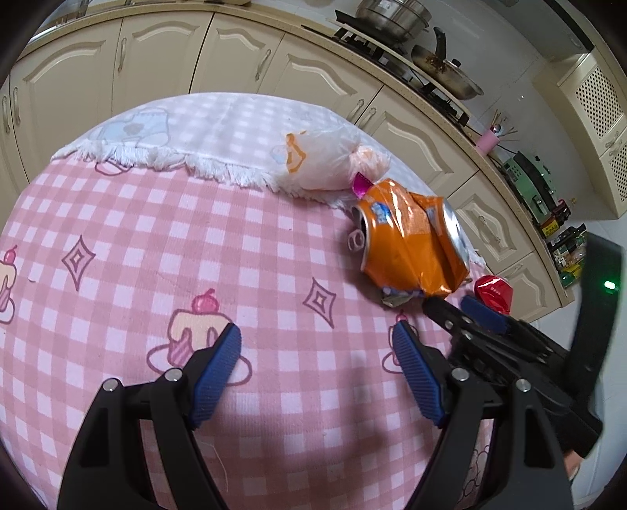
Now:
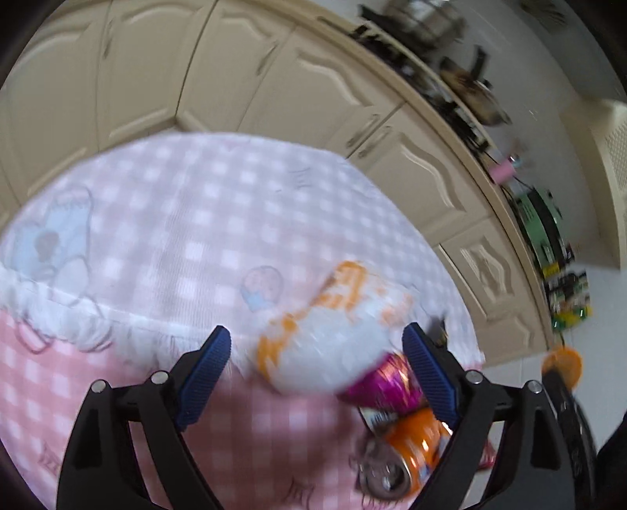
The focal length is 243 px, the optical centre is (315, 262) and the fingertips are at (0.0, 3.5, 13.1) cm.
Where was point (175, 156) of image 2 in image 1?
[220, 99]
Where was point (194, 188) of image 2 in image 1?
[236, 112]
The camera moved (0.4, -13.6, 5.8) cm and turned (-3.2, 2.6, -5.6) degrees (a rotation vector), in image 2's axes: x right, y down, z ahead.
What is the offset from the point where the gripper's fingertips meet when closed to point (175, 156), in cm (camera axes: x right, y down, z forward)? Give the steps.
Same point in image 1: (220, 99)
Lens distortion: too large to triangulate
Depth ~ 15.0 cm
Right of the camera ~ -10.7 cm
Down from the camera ~ -8.1 cm
Offset = (right, down, depth) - fingertips = (-10.7, -8.1, 15.0) - (0.0, 3.5, 13.1) = (-10.7, -11.6, 1.9) cm
If I closed now, would that point be between the fingertips? no
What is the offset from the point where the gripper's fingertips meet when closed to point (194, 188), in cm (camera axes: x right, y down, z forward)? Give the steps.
Same point in image 1: (236, 112)
Lens distortion: too large to triangulate
Depth ~ 15.0 cm
Right of the camera ~ -8.5 cm
Down from the camera ~ -5.2 cm
Offset = (right, down, depth) - fingertips = (-8.5, -5.2, 15.0) - (0.0, 3.5, 13.1) = (-8.5, -8.7, 1.9) cm
If I closed now, would that point be between the fingertips? no
